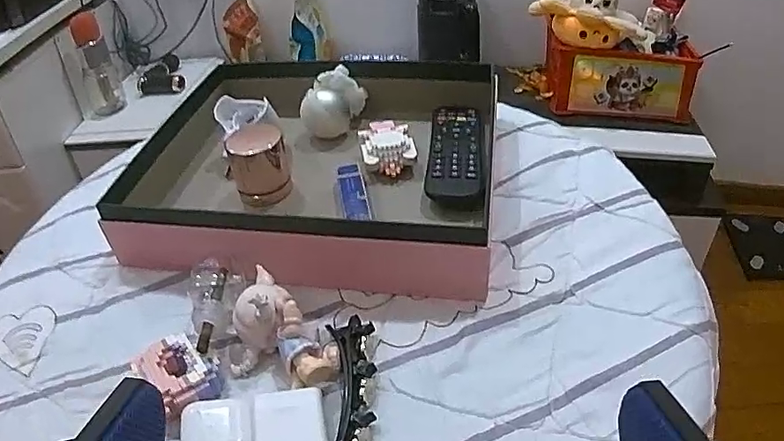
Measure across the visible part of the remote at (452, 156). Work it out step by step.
True span ≈ 4.8 cm
Opposite edges: (428, 154), (487, 160)
Span in the image = sqrt((487 - 428)^2 + (160 - 154)^2) = 59 px
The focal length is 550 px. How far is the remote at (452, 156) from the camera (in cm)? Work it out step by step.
Distance from the camera = focal length * true span / span in the image = 550 * 4.8 / 59 = 44.7 cm
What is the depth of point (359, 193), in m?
0.41
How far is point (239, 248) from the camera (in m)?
0.36
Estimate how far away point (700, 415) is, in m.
0.27
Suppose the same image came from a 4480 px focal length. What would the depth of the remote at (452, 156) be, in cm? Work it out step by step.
Distance from the camera = focal length * true span / span in the image = 4480 * 4.8 / 59 = 364.5 cm
